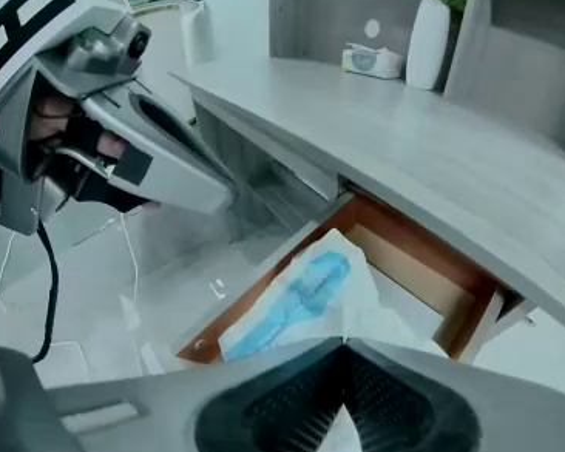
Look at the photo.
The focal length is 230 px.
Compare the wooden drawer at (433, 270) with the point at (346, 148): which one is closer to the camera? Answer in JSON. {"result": "point at (346, 148)"}
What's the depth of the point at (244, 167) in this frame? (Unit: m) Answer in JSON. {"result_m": 0.706}
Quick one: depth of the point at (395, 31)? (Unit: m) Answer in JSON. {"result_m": 0.333}
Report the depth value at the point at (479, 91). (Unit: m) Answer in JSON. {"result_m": 0.253}
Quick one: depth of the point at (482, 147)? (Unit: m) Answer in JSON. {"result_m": 0.144}
